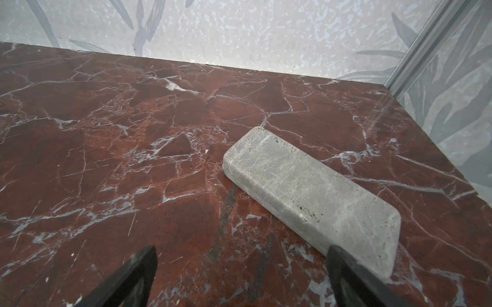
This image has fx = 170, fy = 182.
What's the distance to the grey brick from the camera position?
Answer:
Looks like 15.9 cm.
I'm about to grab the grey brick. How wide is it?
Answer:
Around 6.9 cm, I'd say.
